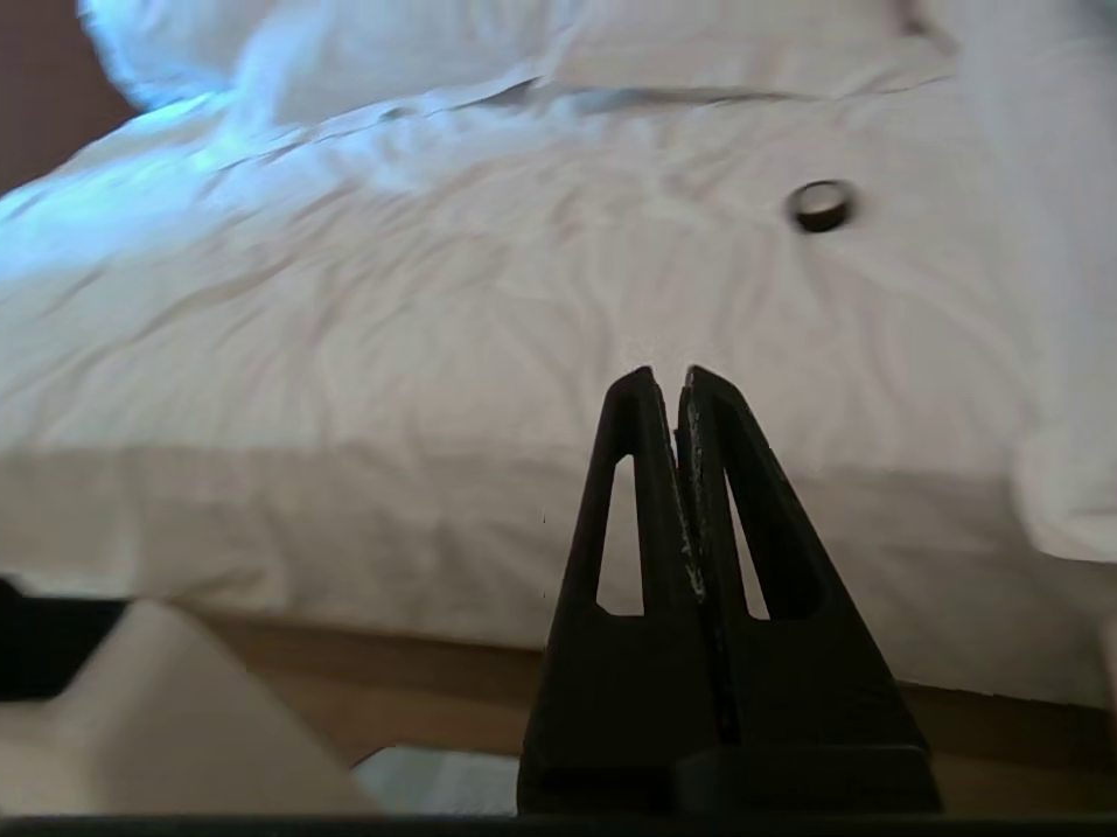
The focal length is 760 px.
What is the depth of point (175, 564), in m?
0.761
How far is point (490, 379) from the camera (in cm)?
60.2
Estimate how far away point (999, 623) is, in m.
0.512
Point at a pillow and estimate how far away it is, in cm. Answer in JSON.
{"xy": [824, 48], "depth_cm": 86.2}
